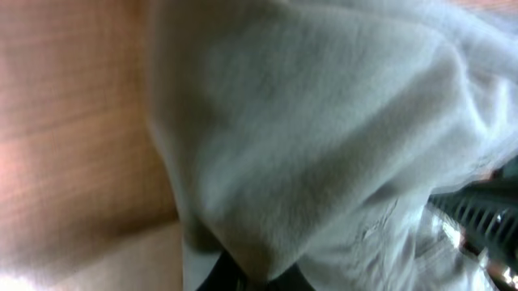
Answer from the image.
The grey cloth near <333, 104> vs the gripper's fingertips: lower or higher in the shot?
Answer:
higher
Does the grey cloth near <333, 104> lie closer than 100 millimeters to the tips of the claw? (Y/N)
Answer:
Y
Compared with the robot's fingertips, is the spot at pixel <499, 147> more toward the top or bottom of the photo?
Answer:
top
